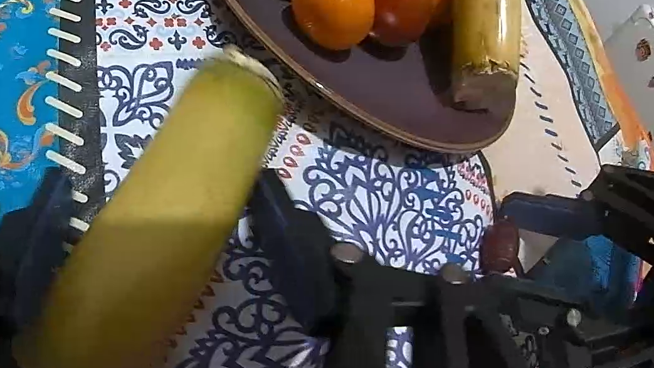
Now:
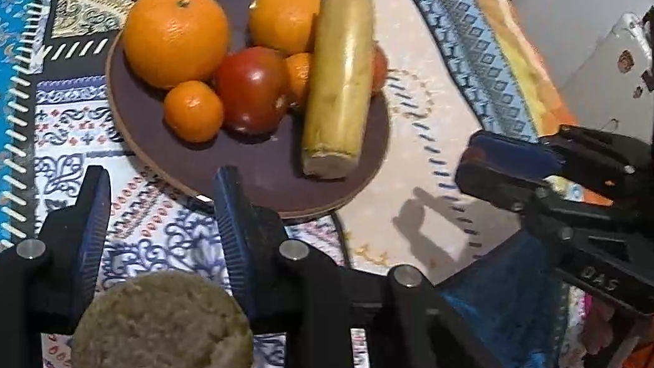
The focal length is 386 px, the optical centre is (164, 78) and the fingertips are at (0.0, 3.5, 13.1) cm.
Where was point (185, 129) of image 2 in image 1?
[331, 27]
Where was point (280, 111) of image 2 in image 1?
[426, 19]
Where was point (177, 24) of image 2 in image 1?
out of view
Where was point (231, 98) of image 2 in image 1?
out of view
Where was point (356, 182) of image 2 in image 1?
[503, 115]
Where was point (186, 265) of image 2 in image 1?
[343, 225]
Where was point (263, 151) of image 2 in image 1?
[400, 71]
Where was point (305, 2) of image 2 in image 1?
out of view
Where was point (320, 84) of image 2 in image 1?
out of view
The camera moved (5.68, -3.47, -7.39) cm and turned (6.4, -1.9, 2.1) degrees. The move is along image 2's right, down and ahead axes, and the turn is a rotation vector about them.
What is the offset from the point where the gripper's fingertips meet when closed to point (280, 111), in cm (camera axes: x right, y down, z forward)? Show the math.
Same point in image 1: (426, 19)
Lens distortion: too large to triangulate
Depth ≈ 21.8 cm
Right of the camera ≈ 6.8 cm
Down from the camera ≈ 2.0 cm
From the fingertips = (right, down, depth) - fingertips = (6.8, 2.0, 21.8) - (0.0, 3.5, 13.1) = (6.8, -1.5, 8.7) cm
Is that point where the fingertips would close? no
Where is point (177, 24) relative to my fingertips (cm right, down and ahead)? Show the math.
Same point in image 1: out of view, so can't triangulate
Depth ≈ 22.1 cm
Right of the camera = (x - centre x) × depth / focal length = (177 - 164) × 22.1 / 386 = 0.7 cm
Down from the camera = (y - centre y) × depth / focal length = (24 - 78) × 22.1 / 386 = -3.1 cm
From the fingertips = (right, down, depth) - fingertips = (0.7, -3.1, 22.1) - (0.0, 3.5, 13.1) = (0.7, -6.6, 9.0) cm
Is that point where the fingertips would close? no
